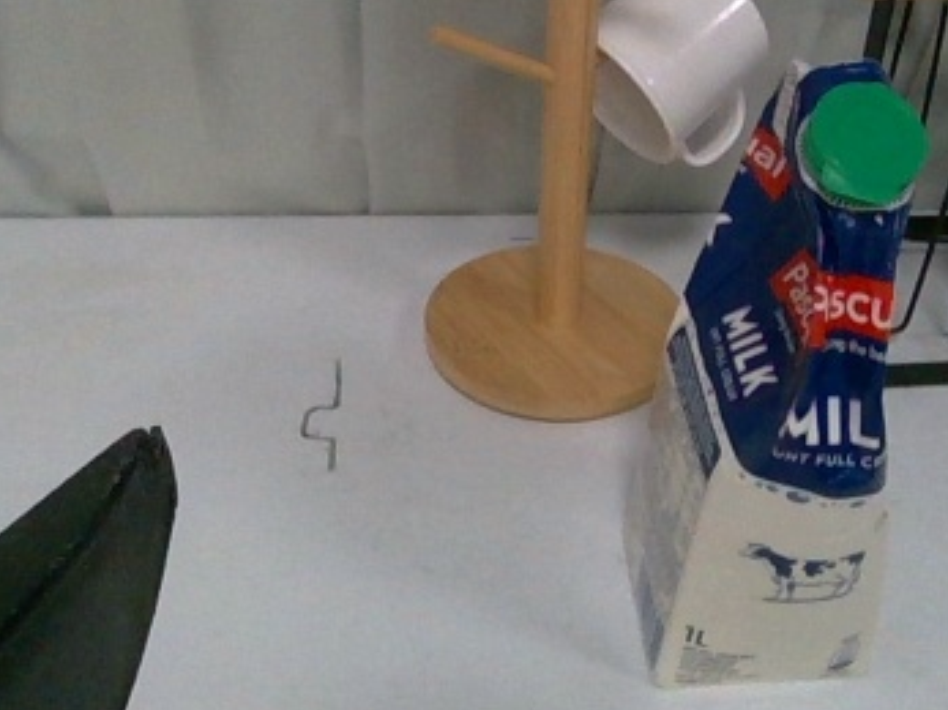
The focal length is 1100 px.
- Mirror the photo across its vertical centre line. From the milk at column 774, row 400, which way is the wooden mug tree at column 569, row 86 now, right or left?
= right
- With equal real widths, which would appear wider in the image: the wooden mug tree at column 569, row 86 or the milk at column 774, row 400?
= the milk
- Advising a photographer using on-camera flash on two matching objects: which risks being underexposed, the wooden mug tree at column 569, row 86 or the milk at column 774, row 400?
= the wooden mug tree
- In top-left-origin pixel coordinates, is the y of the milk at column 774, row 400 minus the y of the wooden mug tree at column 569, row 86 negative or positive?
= positive
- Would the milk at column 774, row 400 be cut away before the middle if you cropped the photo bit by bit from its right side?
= yes
